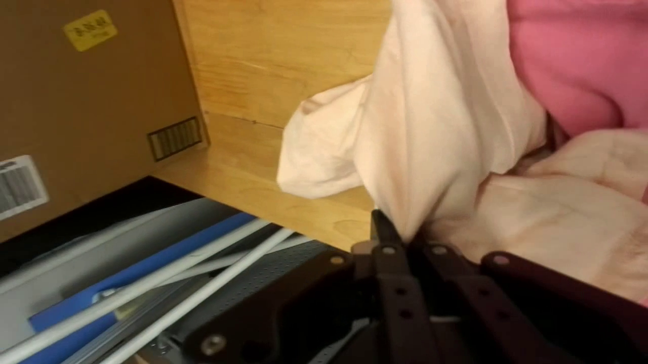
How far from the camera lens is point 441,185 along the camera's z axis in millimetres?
133

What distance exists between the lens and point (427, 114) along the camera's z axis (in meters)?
0.133

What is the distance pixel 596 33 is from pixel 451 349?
0.677 ft

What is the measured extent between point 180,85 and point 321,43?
218 mm

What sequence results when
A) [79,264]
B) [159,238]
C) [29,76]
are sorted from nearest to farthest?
1. [29,76]
2. [79,264]
3. [159,238]

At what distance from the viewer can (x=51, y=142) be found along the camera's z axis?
14.49 inches

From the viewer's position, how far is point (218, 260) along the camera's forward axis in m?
1.074

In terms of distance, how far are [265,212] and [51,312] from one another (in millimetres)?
848

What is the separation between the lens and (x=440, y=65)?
13.4cm

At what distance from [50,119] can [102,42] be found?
0.098 meters

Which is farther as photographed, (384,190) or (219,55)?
(219,55)

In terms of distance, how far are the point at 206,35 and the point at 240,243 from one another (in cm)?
73.5

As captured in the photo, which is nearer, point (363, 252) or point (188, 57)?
point (363, 252)

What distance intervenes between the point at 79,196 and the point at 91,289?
2.622 feet

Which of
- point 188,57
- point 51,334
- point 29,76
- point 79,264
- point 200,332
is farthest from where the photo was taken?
point 79,264

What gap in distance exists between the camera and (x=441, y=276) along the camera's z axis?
11.1 centimetres

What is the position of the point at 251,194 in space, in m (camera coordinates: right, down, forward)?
(-0.108, 0.015, 0.545)

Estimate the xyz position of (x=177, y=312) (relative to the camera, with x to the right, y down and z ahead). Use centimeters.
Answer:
(-38.2, 33.1, 96.1)

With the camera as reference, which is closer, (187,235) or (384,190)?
(384,190)

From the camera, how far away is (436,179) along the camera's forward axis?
0.435 ft

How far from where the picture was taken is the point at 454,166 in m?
0.134

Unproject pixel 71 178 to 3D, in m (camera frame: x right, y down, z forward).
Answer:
(-0.265, -0.007, 0.389)

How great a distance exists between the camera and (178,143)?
499 mm
